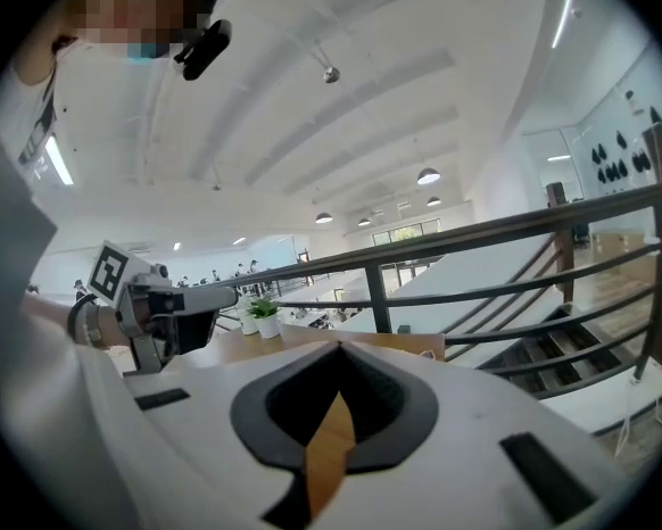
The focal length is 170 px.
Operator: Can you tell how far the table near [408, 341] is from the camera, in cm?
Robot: 48.1 cm.
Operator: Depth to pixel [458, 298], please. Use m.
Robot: 0.544 m.
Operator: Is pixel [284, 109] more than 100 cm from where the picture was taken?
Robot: Yes.
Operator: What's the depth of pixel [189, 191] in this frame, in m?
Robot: 3.923 m.
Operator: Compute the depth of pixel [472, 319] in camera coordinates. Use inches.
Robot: 66.9 in.
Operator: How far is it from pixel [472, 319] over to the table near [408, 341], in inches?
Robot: 77.6 in.
